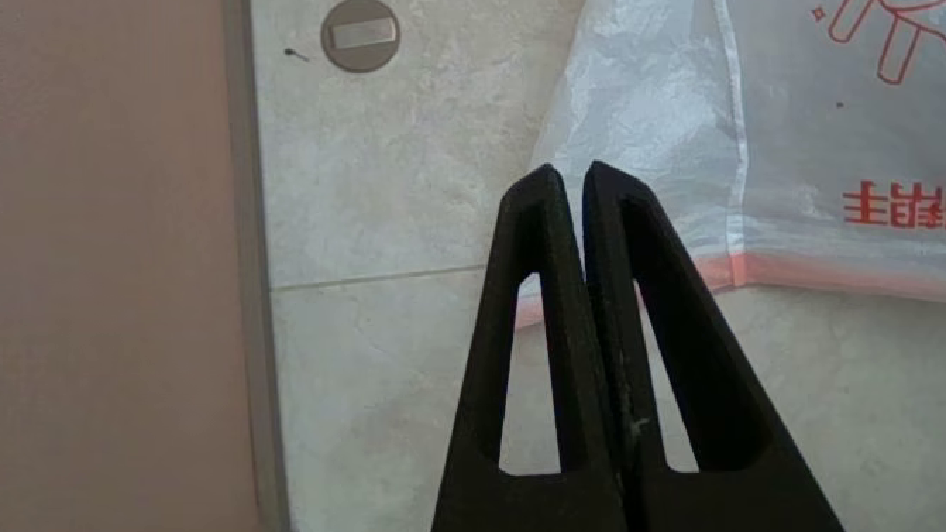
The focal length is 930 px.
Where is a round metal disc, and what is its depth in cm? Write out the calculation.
Location: (358, 24)
Endpoints: (333, 62), (388, 7)
Size in pixels = sqrt((388 - 333)**2 + (62 - 7)**2) = 78 px
True size ~ 6.0 cm
Distance from the camera = focal length * true size / size in pixels = 930 * 6.0 / 78 = 71.5 cm
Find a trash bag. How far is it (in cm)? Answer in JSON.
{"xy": [797, 81], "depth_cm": 57.7}
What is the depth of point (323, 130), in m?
0.680
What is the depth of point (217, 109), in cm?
59.1
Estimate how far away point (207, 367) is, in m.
0.521
